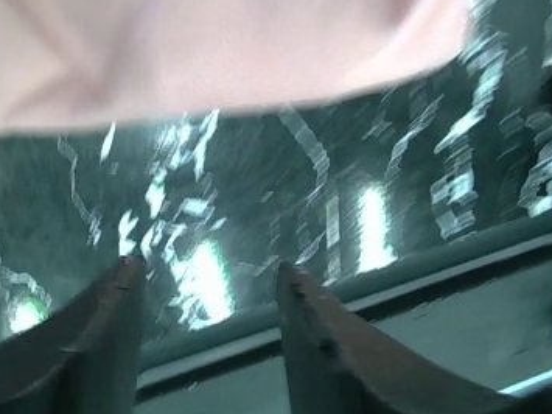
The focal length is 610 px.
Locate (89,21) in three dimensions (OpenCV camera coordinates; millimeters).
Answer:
(-62, -62, 196)

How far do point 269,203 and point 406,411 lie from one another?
0.237m

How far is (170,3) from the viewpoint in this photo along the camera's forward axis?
0.628ft

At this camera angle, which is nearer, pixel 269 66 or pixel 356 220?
pixel 269 66

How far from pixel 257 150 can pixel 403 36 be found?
0.292 feet

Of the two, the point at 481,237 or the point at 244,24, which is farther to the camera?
the point at 481,237

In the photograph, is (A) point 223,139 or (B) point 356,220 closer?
(A) point 223,139

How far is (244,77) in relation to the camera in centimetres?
21.5

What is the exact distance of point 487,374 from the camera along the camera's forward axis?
448mm

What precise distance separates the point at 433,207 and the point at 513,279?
9.9cm

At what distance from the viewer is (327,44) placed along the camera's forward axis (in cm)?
20.9

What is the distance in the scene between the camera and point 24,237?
10.20 inches

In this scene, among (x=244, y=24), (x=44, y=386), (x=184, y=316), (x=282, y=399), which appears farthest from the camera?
(x=282, y=399)

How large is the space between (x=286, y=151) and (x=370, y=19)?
92 mm

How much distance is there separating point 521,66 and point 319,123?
0.109m

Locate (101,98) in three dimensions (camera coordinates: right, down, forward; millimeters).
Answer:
(-62, -39, 212)

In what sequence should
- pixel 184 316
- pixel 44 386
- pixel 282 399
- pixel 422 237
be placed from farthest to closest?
pixel 282 399 > pixel 422 237 > pixel 184 316 > pixel 44 386

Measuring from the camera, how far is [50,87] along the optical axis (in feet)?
0.682

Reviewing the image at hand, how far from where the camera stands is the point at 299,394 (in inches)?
5.03

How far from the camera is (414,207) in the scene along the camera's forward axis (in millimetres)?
337

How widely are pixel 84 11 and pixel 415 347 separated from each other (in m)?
0.303

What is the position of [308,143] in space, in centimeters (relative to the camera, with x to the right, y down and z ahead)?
(1.5, -3.0, 28.8)

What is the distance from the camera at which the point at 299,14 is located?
0.199 metres
